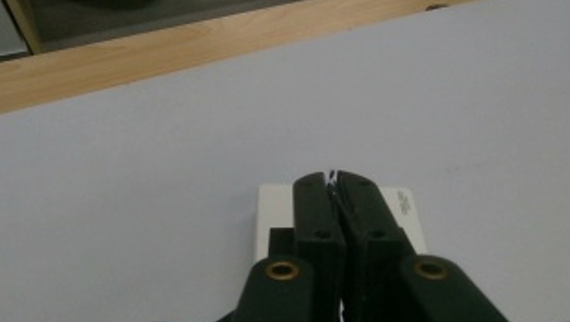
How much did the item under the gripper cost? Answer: Can't tell from the photo.
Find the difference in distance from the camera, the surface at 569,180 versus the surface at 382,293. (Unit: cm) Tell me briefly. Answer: Around 19.0 centimetres, I think.
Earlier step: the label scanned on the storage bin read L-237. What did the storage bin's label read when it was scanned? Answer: It read L-237.
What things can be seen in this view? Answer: A black two-fingered gripper, a white flat-looking object partly hidden beneath it, a pale grey surface and a light wooden edge are in view.
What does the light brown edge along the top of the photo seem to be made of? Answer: It seems to be made of wood, or something with a wood-look finish.
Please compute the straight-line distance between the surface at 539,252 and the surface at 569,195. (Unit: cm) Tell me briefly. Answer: About 5.8 centimetres.
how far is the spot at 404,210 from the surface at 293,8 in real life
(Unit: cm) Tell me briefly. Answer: Roughly 30.0 centimetres in a straight line.
